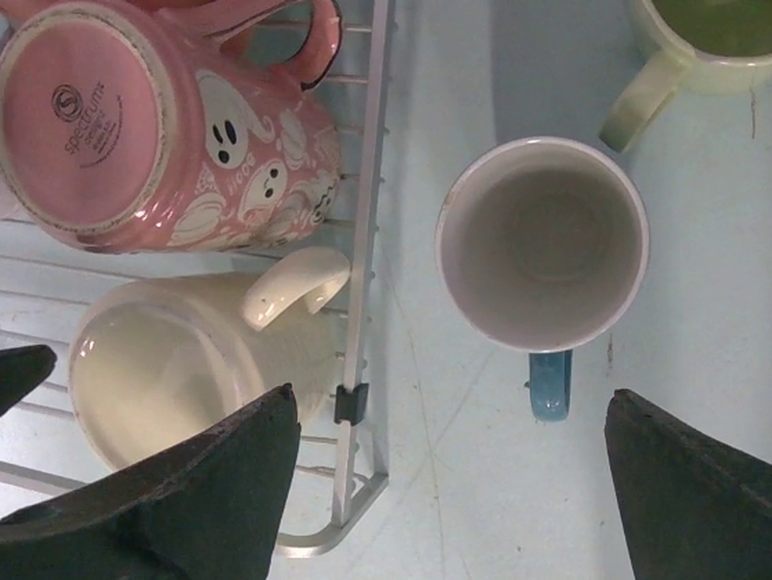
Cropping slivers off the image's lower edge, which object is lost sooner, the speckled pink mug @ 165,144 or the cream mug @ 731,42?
The speckled pink mug

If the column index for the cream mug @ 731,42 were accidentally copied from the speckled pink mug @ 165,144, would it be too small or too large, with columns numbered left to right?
Too small

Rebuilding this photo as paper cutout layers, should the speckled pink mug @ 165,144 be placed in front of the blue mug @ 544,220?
Yes

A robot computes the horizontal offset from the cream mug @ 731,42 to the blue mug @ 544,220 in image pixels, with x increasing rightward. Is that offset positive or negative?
Negative

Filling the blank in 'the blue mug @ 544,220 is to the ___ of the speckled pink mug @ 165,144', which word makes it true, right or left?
Right

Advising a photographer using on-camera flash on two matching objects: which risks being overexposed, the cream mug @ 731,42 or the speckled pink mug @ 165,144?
The speckled pink mug

